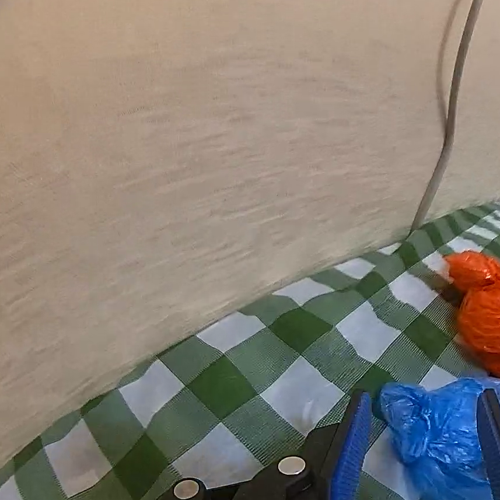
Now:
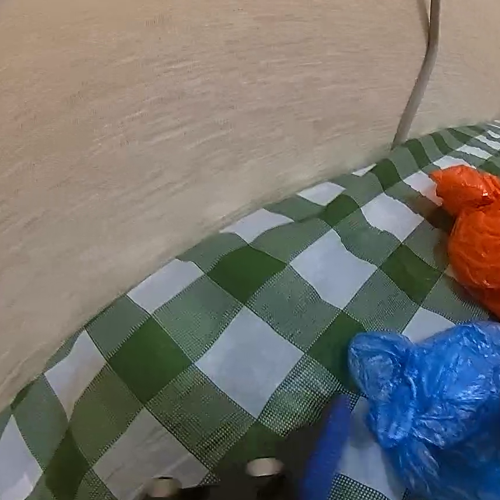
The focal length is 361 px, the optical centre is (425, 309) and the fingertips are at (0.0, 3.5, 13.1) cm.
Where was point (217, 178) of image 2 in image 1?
[273, 250]
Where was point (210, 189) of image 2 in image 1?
[267, 259]
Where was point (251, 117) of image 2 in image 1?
[303, 203]
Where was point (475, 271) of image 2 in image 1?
[478, 338]
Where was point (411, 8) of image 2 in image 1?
[432, 107]
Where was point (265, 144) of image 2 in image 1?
[312, 226]
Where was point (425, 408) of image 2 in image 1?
[436, 436]
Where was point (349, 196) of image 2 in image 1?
[378, 273]
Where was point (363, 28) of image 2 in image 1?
[392, 128]
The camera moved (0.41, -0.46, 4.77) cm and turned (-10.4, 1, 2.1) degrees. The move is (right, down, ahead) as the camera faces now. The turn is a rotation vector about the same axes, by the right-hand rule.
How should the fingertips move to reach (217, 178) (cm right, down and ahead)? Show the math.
Match in image 1: (273, 250)
Lens distortion: too large to triangulate
Estimated depth ~ 14.9 cm
Right of the camera ~ -10.3 cm
Down from the camera ~ -6.5 cm
From the fingertips = (right, down, depth) - fingertips = (-10.3, -6.5, 14.9) - (0.0, 3.5, 13.1) = (-10.3, -10.0, 1.8) cm
Between the fingers? no
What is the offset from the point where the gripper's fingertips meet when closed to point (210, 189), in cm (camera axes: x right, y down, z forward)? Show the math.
Match in image 1: (267, 259)
Lens distortion: too large to triangulate
Estimated depth ~ 14.8 cm
Right of the camera ~ -10.6 cm
Down from the camera ~ -5.9 cm
From the fingertips = (right, down, depth) - fingertips = (-10.6, -5.9, 14.8) - (0.0, 3.5, 13.1) = (-10.6, -9.4, 1.7) cm
Between the fingers? no
